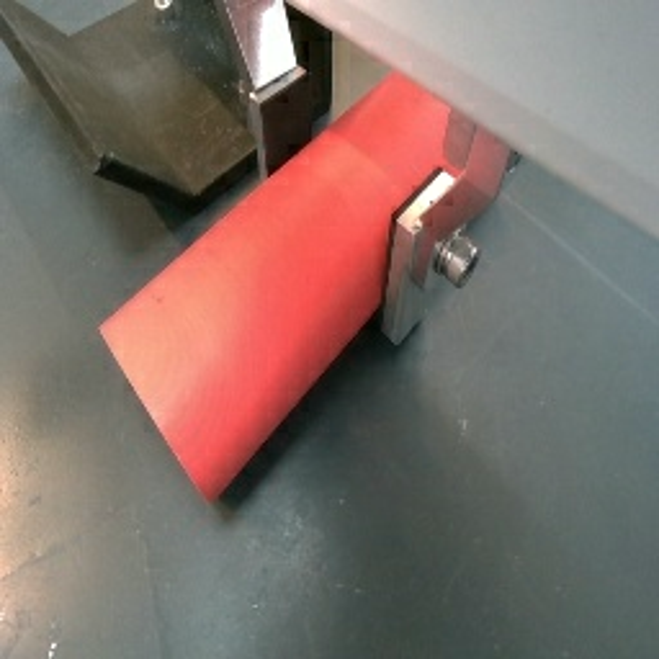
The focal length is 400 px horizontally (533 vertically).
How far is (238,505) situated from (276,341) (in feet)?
0.138

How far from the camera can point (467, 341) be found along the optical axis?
0.470 feet

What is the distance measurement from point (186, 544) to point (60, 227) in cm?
11.6

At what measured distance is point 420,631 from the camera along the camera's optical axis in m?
0.108

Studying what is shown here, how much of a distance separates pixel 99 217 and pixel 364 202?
0.114 m

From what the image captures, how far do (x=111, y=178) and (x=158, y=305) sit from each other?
0.154 ft

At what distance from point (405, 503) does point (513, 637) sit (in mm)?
38

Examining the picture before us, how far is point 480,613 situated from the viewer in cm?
10.9

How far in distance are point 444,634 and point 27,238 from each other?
0.187 meters

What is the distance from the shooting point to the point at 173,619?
0.109 meters

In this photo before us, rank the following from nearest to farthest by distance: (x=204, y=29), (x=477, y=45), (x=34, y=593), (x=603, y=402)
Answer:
(x=477, y=45) → (x=34, y=593) → (x=603, y=402) → (x=204, y=29)

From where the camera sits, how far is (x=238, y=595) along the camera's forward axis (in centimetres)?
11.2

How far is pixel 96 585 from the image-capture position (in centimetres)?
11.3

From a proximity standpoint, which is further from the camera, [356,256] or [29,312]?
[29,312]

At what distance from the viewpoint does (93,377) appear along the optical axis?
138 millimetres

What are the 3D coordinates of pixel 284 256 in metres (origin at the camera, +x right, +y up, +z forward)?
(-0.011, 0.016, 0.118)

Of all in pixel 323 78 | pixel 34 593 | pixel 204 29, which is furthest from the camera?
pixel 204 29

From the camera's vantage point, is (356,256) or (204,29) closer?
(356,256)

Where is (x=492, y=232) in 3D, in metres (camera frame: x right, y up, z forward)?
(0.070, 0.029, 0.163)

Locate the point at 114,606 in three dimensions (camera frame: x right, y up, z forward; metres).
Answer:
(-0.058, -0.058, 0.111)

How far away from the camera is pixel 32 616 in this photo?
0.361 feet

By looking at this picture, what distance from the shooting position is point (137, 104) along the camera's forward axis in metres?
0.186

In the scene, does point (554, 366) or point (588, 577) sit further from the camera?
point (554, 366)
